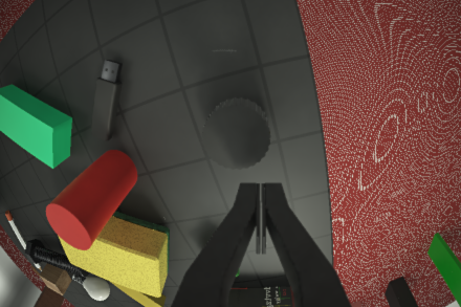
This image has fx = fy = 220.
What would it take, sideways and vertically, for the arm to point at the spot at pixel (268, 33)? Answer in a sentence.
Move 4 mm to the right and 77 mm up.

What's the left-right separation from the fingertips to the cube seen at (56, 279)? Tell me briefly.
292 mm to the left, approximately.

which closer to fingertip, the pencil seen at (19, 233) or the bulb seen at (94, 286)
Answer in a sentence.
My pick is the bulb.

to point at the bolt seen at (50, 258) how must the gripper move in left right and up down
Answer in a sentence.
Translate 264 mm to the left and 127 mm down.

is the gripper right of the block seen at (33, 125)
Write 1 for yes and 0 for no.
1

Which of the cylinder seen at (91, 199) and the sponge seen at (127, 254) is closer to the fingertips? Answer in a sentence.
The answer is the cylinder.

